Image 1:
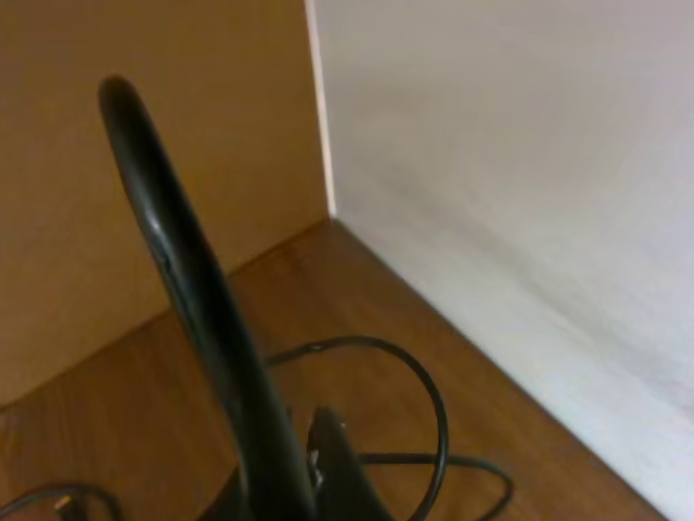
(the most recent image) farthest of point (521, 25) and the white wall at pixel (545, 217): white wall at pixel (545, 217)
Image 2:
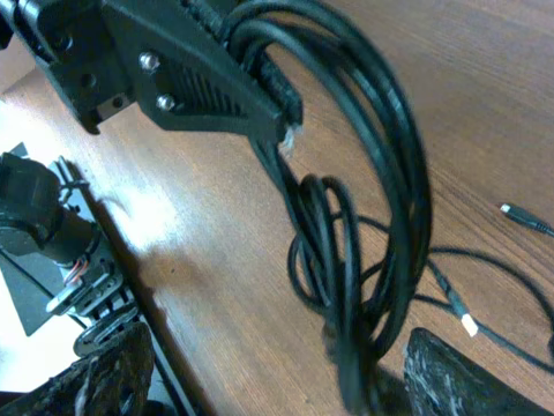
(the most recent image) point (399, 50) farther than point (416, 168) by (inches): 16.8
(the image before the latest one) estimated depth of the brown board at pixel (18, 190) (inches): 13.8
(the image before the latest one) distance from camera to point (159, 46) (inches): 14.3
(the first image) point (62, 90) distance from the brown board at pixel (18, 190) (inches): 3.4
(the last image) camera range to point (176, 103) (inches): 6.7
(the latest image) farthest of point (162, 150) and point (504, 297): point (162, 150)
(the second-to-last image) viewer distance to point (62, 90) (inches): 13.1
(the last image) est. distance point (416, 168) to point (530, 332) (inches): 12.2
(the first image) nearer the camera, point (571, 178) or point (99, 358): point (571, 178)
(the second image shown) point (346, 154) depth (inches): 18.6
